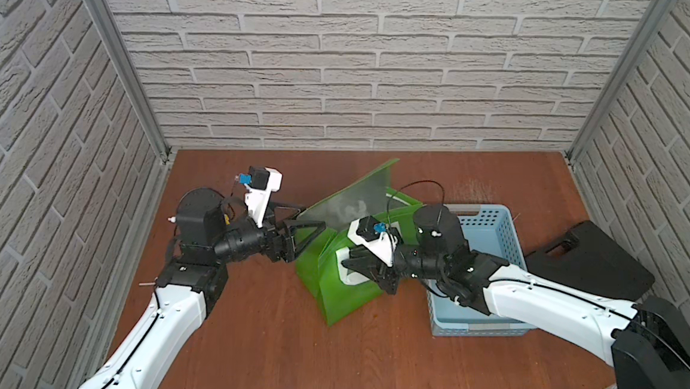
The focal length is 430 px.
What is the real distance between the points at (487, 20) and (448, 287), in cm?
63.8
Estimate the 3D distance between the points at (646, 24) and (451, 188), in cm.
55.6
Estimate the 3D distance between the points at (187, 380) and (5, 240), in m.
0.403
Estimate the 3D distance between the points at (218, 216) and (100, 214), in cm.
49.7
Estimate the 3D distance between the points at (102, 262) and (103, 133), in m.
0.291
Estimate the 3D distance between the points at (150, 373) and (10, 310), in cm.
41.5
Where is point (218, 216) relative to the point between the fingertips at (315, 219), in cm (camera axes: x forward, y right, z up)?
-12.1, -13.2, 1.2
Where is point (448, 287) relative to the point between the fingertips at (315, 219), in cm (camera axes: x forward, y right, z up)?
-10.8, 20.6, -9.4
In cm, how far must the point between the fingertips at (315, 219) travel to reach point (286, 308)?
28.5
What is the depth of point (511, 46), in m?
1.024
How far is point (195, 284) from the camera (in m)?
0.582
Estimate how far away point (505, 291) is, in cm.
58.0
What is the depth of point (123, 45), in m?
1.004
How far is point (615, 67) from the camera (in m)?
1.045
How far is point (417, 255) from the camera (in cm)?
71.7
